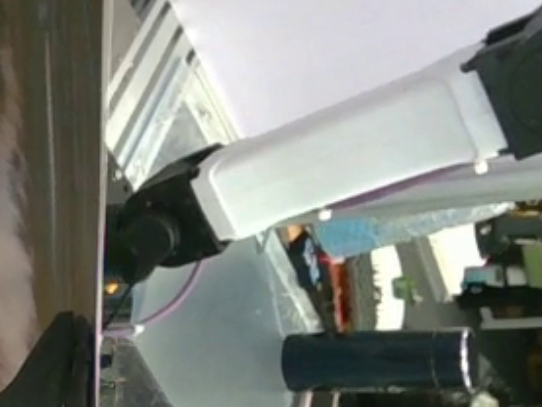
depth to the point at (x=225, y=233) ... 57.3 centimetres
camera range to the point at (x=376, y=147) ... 52.6 centimetres
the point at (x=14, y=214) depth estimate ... 14.5 centimetres
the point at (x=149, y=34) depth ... 82.2 centimetres
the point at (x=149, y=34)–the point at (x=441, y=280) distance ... 82.7 centimetres
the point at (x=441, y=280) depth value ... 148.5 centimetres
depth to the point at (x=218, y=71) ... 91.5 centimetres
